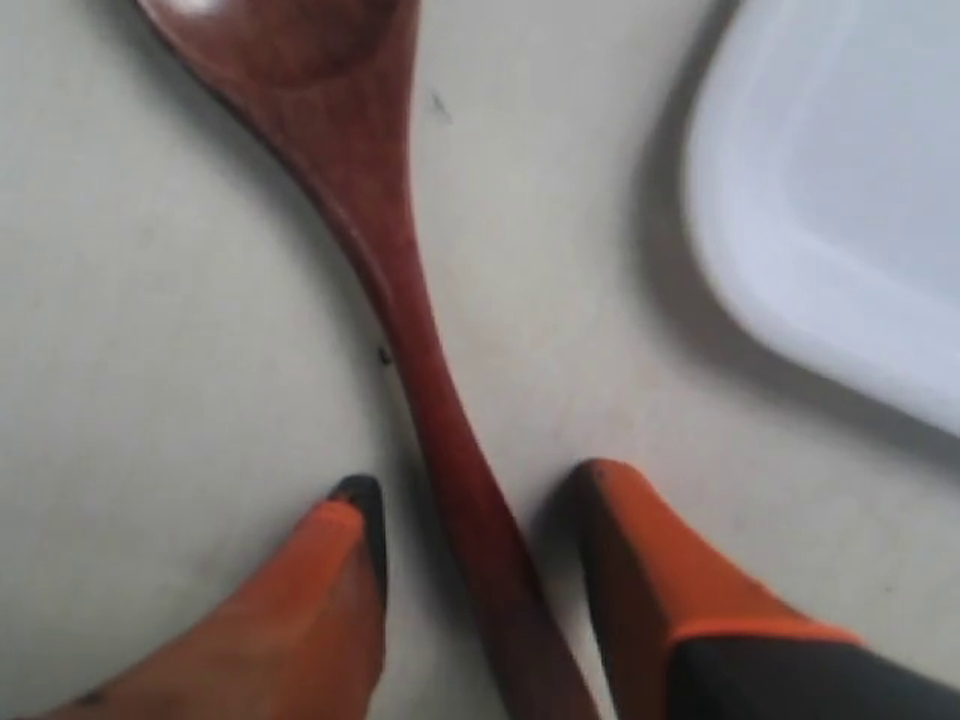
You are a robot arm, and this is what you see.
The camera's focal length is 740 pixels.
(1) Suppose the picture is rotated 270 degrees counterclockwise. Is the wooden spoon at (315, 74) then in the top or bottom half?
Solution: Top
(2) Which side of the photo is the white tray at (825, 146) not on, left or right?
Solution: Left
